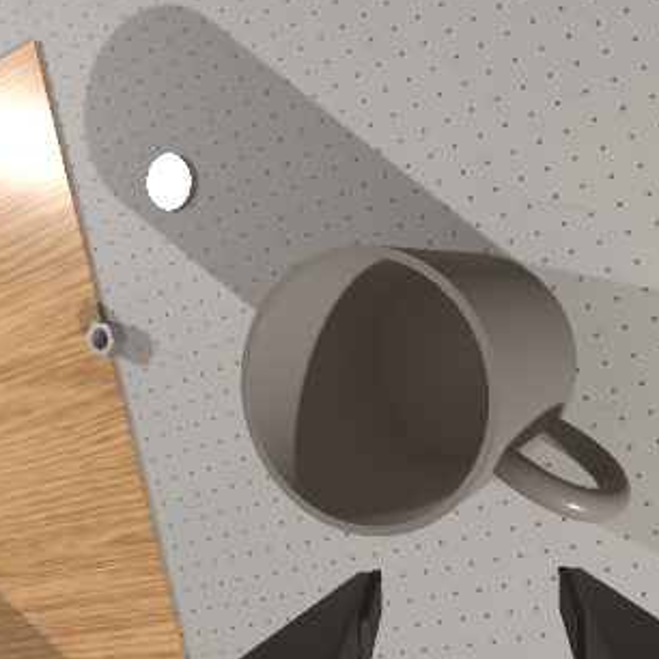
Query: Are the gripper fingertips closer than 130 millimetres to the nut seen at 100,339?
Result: No.
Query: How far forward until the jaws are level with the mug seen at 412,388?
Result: 17 centimetres ahead.
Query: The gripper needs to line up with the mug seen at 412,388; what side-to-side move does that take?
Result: Roughly 2 centimetres to the left.
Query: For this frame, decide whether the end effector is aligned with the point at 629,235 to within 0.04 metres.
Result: No.
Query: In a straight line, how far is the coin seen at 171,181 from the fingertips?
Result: I estimate 28 centimetres.
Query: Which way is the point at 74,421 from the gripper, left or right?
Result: The answer is left.
